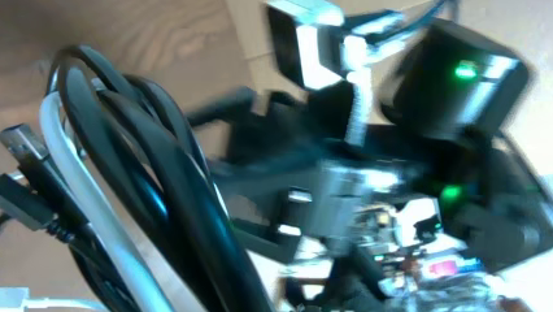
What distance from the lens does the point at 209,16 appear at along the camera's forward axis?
785mm

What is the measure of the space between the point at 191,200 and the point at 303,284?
229.8 cm

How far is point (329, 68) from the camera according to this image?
0.209 meters

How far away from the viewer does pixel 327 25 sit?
0.199 m

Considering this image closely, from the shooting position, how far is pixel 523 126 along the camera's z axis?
2.798ft

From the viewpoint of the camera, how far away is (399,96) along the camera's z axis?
0.262 meters

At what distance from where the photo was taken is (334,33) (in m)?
0.201

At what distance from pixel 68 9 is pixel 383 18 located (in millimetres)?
366

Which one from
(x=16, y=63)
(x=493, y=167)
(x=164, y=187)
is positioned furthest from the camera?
(x=16, y=63)

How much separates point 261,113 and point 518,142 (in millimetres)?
793

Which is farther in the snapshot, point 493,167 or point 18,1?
point 18,1

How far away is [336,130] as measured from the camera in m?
0.239

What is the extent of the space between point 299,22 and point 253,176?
0.240ft

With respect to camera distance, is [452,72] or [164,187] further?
[452,72]

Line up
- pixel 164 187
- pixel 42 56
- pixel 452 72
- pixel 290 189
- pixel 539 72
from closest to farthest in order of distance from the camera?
1. pixel 164 187
2. pixel 290 189
3. pixel 452 72
4. pixel 42 56
5. pixel 539 72

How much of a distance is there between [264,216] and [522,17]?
30.52 inches

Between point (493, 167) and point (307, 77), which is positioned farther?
point (493, 167)

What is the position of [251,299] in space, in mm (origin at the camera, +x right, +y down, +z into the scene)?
(-4, 21, 62)

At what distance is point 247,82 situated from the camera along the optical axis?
0.891m

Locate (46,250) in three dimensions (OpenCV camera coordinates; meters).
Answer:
(-0.198, 0.081, 0.359)

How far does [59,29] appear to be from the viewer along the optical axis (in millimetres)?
432

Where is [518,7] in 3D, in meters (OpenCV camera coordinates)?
(0.439, -0.269, 0.770)

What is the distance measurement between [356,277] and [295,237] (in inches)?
77.69
